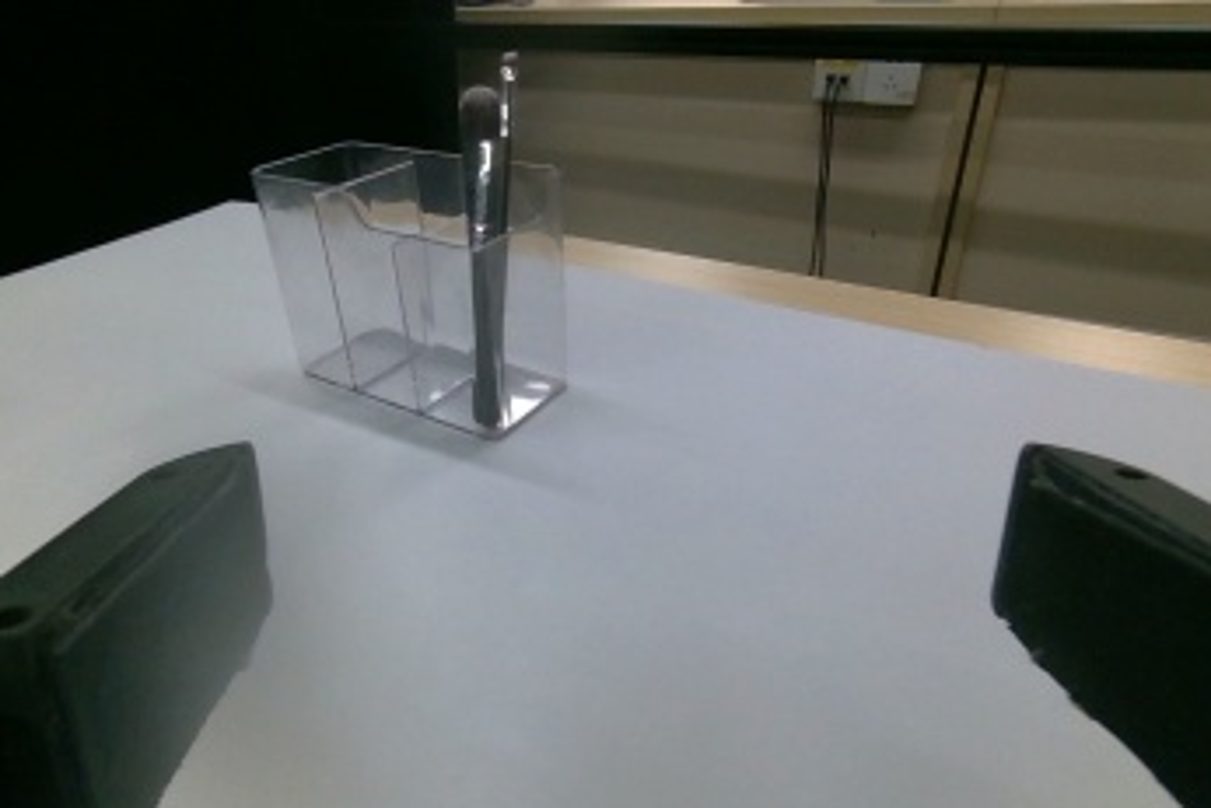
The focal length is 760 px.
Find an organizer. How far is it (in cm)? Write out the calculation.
Pixel: (358, 201)
Endpoints: (409, 152), (409, 410)
Span in the image = 410 - 152 = 258 px
Physical span: about 11.9 cm
Depth = focal length * physical span / span in the image = 760 * 11.9 / 258 = 35.1 cm
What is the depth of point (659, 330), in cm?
40.1
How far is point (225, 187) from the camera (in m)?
1.131
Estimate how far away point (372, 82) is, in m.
1.318
